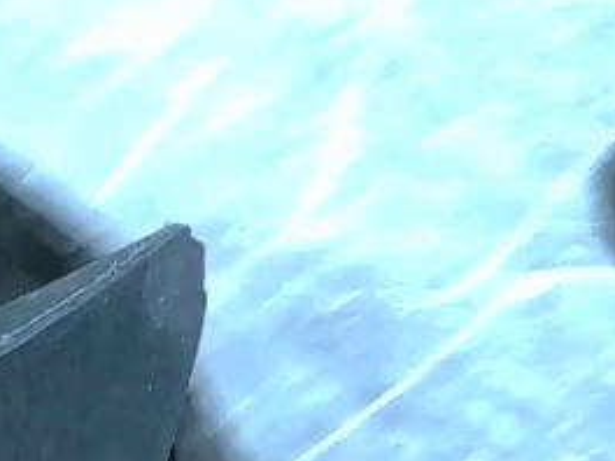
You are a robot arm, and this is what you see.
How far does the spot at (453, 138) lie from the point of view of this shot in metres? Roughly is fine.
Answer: 0.56 metres
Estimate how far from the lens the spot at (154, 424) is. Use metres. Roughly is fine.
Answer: 0.14 metres
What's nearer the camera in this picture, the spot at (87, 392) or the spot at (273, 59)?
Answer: The spot at (87, 392)
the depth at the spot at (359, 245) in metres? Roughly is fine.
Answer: 0.54 metres
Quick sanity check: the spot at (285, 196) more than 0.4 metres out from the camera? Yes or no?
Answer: Yes
